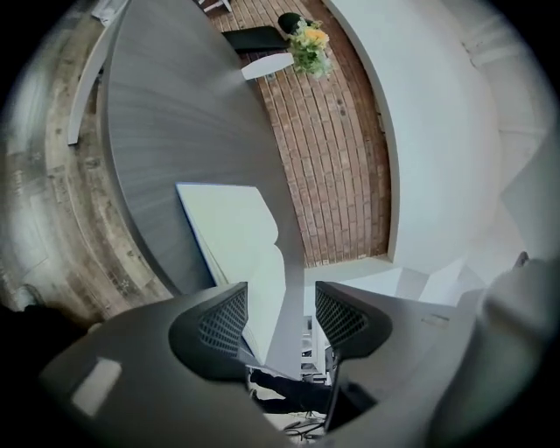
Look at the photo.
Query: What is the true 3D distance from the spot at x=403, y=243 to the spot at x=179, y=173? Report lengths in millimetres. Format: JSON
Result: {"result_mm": 1117}
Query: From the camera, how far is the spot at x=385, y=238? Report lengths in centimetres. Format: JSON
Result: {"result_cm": 83.7}
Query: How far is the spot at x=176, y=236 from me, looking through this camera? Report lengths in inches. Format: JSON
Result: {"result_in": 3.7}
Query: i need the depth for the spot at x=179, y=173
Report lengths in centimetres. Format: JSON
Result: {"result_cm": 10.5}
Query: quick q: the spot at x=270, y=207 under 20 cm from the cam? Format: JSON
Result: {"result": false}
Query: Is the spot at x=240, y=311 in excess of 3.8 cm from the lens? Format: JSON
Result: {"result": true}
